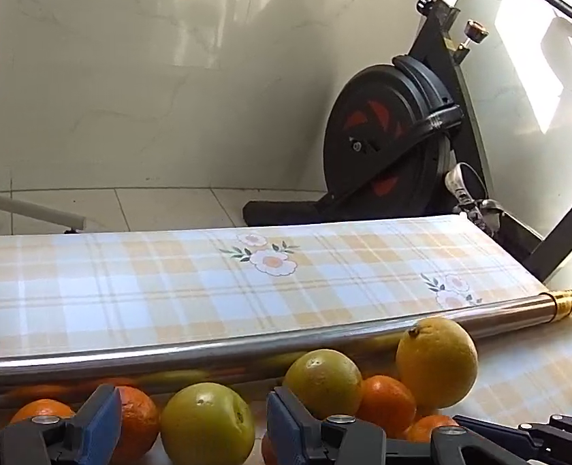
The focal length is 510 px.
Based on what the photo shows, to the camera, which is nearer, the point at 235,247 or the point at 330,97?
the point at 235,247

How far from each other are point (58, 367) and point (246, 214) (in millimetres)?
1225

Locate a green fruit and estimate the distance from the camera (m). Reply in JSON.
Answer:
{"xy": [206, 429], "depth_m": 0.219}

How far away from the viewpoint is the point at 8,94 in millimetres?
1097

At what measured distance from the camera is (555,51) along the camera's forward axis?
1119 mm

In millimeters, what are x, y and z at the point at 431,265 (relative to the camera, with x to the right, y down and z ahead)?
(147, 30, 500)

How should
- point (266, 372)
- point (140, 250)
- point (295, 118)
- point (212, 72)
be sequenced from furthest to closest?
point (295, 118)
point (212, 72)
point (140, 250)
point (266, 372)

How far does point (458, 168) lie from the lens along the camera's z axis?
0.87 metres

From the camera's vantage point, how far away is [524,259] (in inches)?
37.98

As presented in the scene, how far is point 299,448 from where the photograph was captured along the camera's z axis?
0.10m

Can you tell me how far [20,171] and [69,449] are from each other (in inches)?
51.94

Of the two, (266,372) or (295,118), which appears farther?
(295,118)

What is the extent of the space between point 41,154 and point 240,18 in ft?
2.14

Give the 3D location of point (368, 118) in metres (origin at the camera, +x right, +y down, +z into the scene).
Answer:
(0.225, -0.303, 1.327)

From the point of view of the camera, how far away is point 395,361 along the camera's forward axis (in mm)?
321

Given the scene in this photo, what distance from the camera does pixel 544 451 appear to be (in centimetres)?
24.2

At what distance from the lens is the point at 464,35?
3.642 ft

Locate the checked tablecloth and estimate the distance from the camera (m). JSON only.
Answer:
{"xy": [65, 293], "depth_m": 0.321}

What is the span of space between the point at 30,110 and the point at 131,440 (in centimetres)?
116.8
